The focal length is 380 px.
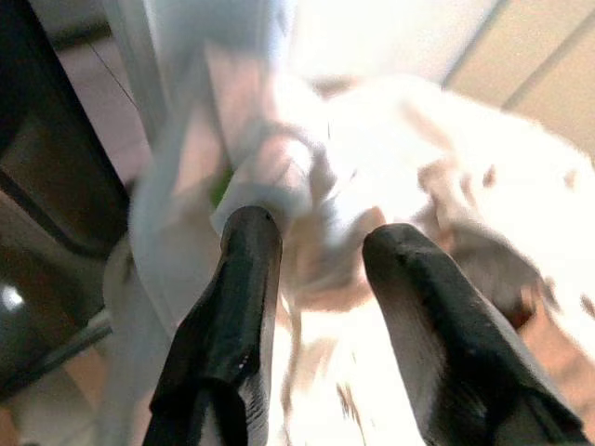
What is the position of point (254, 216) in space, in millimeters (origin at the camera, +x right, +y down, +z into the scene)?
(-11, 0, 98)

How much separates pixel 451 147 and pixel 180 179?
0.12 m

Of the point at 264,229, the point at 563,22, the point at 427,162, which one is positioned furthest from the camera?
the point at 563,22

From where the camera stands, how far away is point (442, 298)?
6.7 centimetres

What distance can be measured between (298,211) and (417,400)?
0.05m

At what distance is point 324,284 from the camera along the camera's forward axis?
4.31 inches

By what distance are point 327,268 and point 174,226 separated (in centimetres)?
5.1

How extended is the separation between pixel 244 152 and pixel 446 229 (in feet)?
0.27

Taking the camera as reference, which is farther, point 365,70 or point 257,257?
point 365,70

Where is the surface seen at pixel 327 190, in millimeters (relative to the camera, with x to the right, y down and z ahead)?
(9, -7, 106)

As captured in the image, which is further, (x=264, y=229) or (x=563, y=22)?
(x=563, y=22)

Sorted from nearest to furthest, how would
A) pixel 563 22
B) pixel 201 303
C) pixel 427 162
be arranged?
pixel 201 303 → pixel 427 162 → pixel 563 22

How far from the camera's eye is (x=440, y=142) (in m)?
0.16

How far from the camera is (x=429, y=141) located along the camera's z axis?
0.16m

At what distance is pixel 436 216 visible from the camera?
145 millimetres

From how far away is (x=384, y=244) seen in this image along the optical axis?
9.4 centimetres

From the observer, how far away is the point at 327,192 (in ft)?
0.35

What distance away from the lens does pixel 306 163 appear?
107mm

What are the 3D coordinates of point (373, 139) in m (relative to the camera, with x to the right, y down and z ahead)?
(0.029, -0.029, 0.143)

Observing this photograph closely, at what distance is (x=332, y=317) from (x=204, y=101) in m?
0.08

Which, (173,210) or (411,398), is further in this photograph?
(173,210)

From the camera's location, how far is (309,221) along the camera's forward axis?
10.5 centimetres

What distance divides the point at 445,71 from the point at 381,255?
0.826ft
